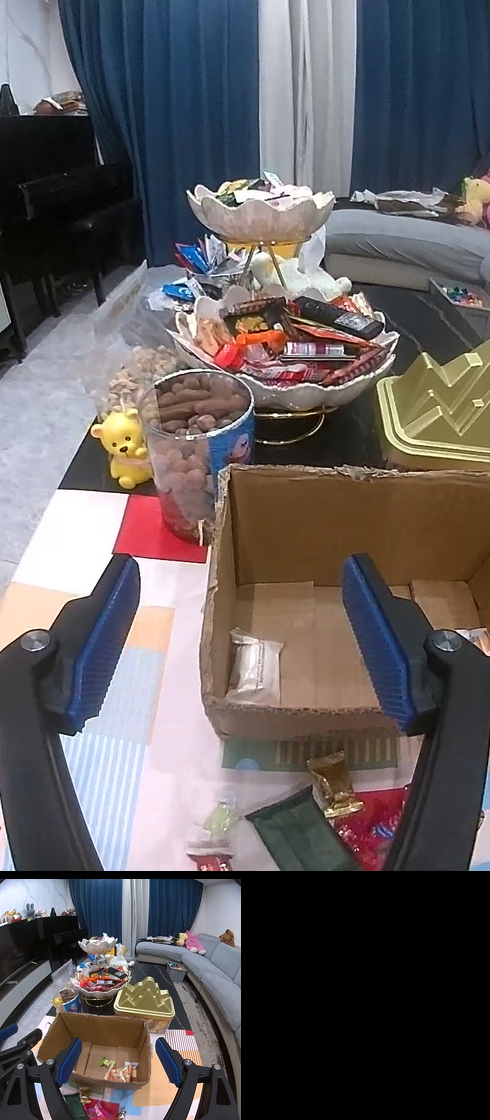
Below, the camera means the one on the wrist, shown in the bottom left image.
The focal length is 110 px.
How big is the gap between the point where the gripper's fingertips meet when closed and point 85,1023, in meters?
0.190

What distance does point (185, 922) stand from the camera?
1.789 m

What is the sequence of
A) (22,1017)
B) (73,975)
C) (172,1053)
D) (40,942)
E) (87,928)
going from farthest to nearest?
1. (87,928)
2. (40,942)
3. (22,1017)
4. (73,975)
5. (172,1053)

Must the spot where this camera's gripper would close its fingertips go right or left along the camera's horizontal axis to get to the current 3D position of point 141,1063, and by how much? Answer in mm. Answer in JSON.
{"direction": "right", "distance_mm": 54}

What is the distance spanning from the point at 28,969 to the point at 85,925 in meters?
1.699

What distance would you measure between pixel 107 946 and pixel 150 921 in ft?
7.261

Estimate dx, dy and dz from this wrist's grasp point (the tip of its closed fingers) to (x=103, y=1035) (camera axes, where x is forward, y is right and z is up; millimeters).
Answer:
(190, -48, -58)

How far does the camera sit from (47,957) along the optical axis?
142.3 cm

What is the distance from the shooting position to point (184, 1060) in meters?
0.072

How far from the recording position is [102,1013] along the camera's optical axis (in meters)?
0.493

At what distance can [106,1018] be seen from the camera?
272mm

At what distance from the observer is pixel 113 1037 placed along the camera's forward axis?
1.044 ft

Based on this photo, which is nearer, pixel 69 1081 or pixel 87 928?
pixel 69 1081

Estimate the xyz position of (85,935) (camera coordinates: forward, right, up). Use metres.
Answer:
(2.172, -0.771, 1.430)

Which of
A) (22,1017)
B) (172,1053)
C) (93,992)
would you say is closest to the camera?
(172,1053)

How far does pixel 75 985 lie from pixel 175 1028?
18.13 inches

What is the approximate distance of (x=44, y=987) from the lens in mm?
1499

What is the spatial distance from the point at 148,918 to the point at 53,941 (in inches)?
75.72

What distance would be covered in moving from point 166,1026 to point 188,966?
1313 mm

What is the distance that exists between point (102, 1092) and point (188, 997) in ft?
4.620

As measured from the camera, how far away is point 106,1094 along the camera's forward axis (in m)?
0.236

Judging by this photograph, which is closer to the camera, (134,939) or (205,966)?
(205,966)

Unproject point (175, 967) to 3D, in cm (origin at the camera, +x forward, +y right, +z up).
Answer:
(156.2, 83.5, 50.4)

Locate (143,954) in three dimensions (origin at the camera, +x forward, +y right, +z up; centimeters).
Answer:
(171.9, 36.4, 72.9)

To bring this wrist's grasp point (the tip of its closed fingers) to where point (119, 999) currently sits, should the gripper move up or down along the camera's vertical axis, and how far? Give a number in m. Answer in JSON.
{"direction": "up", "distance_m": 0.046}

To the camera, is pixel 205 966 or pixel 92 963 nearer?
pixel 92 963

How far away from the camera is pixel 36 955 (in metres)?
1.382
